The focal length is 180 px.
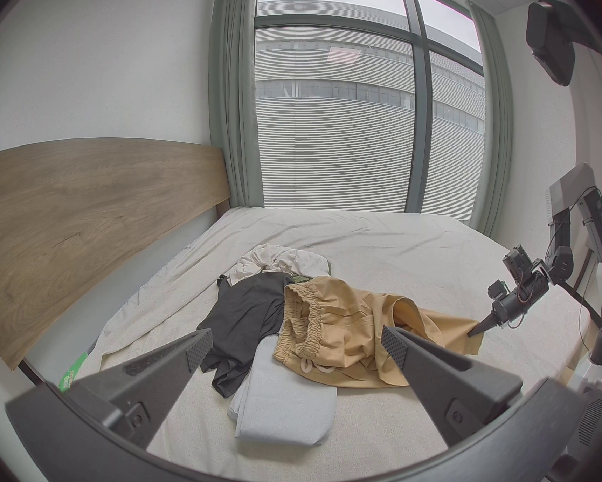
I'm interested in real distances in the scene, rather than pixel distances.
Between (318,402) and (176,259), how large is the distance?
70.3 cm

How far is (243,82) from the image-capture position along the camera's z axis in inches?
38.31

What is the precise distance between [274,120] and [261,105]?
16.4 cm

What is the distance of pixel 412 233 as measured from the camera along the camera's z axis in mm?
971

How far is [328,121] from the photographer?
49.93 inches

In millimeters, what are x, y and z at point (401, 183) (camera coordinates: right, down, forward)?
(903, -507, 1468)

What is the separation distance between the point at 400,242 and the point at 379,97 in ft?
4.041

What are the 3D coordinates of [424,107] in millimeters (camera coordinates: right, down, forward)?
(1044, -1107, 1126)

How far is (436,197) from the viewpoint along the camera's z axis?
4.680ft

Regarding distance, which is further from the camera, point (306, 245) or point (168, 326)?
point (306, 245)

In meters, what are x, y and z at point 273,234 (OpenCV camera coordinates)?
(-0.138, -0.034, 0.901)

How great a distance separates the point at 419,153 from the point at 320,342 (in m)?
1.686

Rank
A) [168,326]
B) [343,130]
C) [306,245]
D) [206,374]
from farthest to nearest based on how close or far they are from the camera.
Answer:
[343,130], [306,245], [168,326], [206,374]

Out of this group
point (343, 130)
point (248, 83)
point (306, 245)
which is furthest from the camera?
point (343, 130)

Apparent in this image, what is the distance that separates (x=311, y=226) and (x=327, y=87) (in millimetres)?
1144

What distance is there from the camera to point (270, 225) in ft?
3.366

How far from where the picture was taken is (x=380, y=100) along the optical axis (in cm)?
119.7

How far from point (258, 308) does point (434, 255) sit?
2.609 ft

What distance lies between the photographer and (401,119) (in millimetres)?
1256

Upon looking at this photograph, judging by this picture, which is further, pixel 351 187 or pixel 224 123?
pixel 351 187

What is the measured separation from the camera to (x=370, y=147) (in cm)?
134.7

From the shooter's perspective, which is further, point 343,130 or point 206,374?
point 343,130

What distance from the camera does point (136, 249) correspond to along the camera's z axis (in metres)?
0.476
